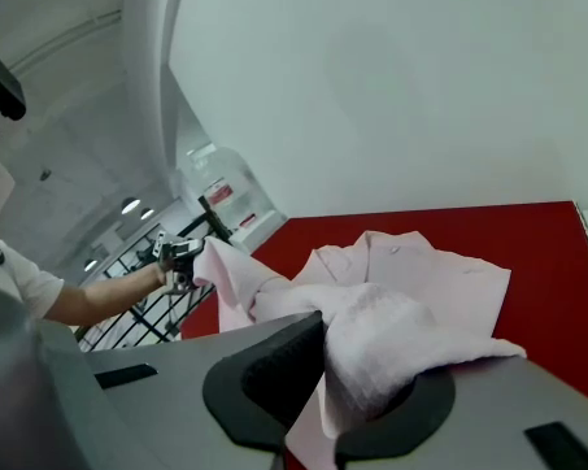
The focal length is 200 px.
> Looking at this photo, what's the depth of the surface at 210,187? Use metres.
Approximately 1.017 metres.
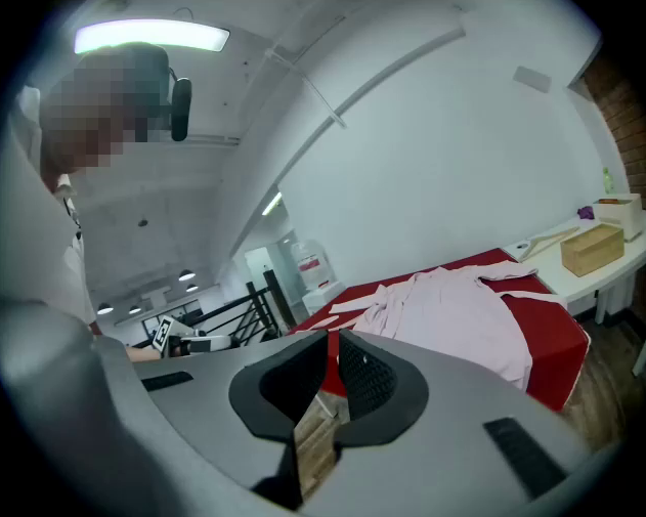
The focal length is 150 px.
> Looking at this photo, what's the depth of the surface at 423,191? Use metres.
Approximately 0.806 metres.
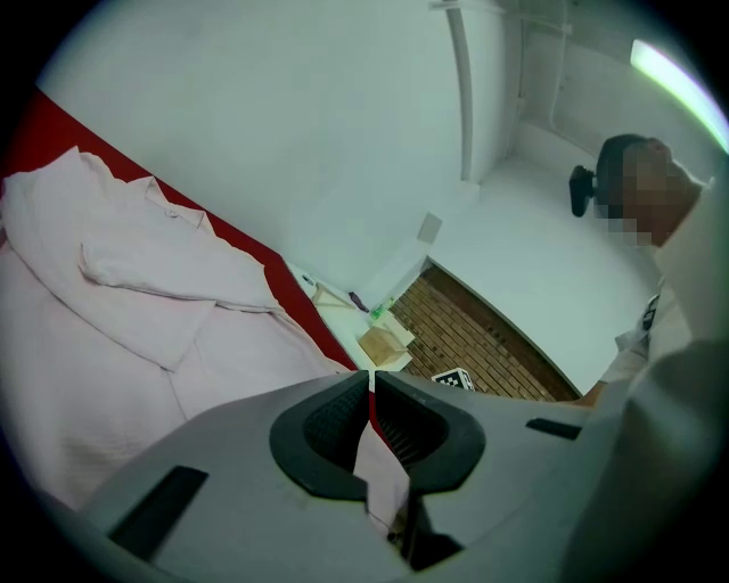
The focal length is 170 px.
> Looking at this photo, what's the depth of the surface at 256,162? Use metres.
Approximately 0.405 metres.
